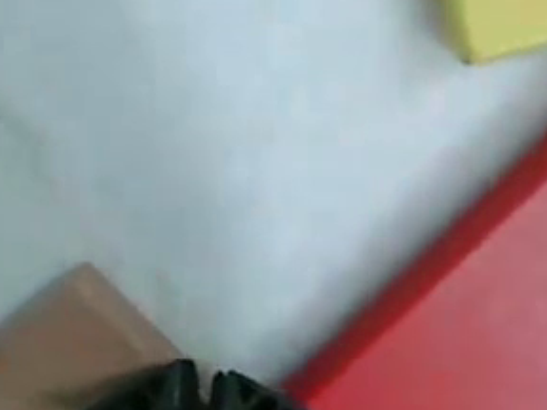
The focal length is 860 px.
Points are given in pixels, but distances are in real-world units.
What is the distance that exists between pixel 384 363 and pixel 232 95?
0.04 meters

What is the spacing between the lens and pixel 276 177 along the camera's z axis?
0.357 feet

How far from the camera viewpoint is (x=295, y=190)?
10.9 centimetres

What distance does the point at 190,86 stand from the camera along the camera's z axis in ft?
0.34

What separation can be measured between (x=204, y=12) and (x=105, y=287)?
3.8 cm

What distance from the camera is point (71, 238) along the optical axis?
4.34 inches

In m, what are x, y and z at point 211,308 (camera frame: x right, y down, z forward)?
(-0.008, 0.014, 0.114)

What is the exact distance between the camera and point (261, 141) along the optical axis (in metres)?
0.11

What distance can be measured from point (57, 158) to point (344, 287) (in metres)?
0.04

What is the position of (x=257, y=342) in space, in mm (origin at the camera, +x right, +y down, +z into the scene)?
(-2, 19, 116)

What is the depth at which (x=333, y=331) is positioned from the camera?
0.12 metres

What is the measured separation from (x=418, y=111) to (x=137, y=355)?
0.05 metres

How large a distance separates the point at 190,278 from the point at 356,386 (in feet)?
0.09

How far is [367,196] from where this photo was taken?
0.11 m

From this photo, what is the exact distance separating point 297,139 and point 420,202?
1.8cm

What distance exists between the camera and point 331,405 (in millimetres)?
118

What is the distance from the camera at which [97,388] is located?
0.12 meters

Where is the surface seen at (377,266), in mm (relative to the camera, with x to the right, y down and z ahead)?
(13, 8, 114)
